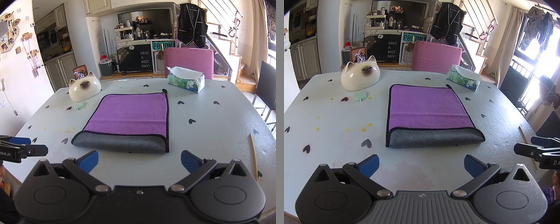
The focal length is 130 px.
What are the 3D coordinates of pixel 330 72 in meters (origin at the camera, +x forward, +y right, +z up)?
(1.670, -1.555, 0.918)

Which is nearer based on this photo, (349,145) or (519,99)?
(349,145)

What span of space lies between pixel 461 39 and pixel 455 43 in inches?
5.91

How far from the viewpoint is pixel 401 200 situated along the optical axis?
0.055 m

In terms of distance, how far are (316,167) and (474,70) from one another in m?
2.579

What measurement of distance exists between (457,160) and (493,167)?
24.4cm

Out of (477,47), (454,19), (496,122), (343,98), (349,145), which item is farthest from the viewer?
(477,47)

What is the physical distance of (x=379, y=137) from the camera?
12.93 inches

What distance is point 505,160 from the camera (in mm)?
341

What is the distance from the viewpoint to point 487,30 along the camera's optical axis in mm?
1541

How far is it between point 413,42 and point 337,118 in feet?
5.861

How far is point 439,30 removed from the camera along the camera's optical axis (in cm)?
150.6

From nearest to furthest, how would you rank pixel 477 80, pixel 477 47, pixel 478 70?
pixel 477 80, pixel 477 47, pixel 478 70

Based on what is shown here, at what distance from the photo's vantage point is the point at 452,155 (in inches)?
12.87

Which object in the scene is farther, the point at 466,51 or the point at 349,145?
the point at 466,51

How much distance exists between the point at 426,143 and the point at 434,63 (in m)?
1.706

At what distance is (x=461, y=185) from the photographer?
10.61 inches

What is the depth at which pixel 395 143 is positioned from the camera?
0.303m

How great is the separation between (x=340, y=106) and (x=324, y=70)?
2059 millimetres

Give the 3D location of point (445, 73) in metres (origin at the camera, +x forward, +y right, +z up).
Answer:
(1.865, 0.373, 0.820)

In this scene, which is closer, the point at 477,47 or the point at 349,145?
the point at 349,145

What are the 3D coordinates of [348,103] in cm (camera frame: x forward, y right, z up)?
(39.9, -25.6, 7.9)

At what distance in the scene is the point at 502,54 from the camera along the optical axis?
210.0 centimetres
